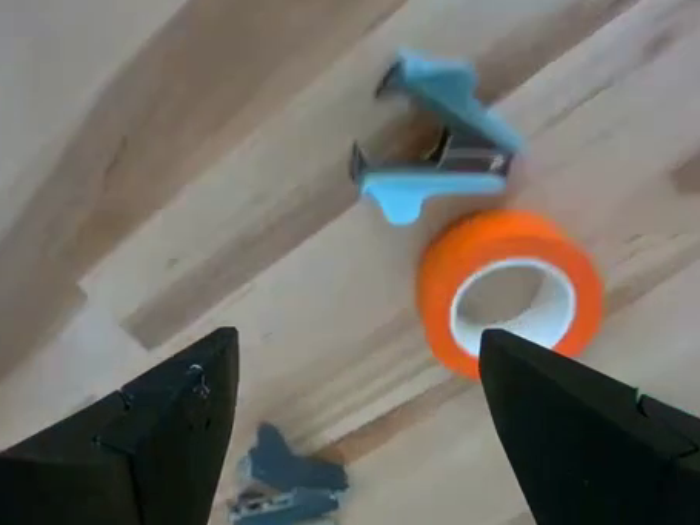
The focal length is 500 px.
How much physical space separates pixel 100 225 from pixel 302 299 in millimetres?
85

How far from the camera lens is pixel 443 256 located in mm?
180

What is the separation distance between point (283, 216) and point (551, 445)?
0.13 meters

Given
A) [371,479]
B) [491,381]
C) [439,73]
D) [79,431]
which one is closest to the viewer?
[79,431]

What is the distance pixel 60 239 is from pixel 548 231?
18.5 cm

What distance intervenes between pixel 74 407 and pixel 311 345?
0.12 metres

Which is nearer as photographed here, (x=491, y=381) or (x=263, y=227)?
(x=491, y=381)

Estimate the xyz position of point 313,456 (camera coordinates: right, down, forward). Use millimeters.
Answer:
(-18, 96, 243)

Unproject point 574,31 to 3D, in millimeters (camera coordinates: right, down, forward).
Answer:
(72, -74, 166)

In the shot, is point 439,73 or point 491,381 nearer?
point 491,381

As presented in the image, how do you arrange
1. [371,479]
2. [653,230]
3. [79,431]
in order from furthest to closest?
[371,479] > [653,230] > [79,431]

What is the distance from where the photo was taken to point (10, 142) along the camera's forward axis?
17.4 cm

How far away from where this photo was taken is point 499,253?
17.2 cm

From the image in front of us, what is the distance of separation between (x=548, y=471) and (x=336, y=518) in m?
0.21

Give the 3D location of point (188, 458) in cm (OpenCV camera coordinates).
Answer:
(-2.5, 3.0, 7.4)

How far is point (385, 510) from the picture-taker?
261 mm

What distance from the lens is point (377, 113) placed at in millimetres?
175

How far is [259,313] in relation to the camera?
0.21m

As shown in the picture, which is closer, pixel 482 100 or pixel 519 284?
pixel 482 100

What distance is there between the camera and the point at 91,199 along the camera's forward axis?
0.18 meters

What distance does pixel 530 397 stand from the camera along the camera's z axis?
85 millimetres

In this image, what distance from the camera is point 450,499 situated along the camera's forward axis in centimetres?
25.8

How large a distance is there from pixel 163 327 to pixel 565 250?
16.0cm
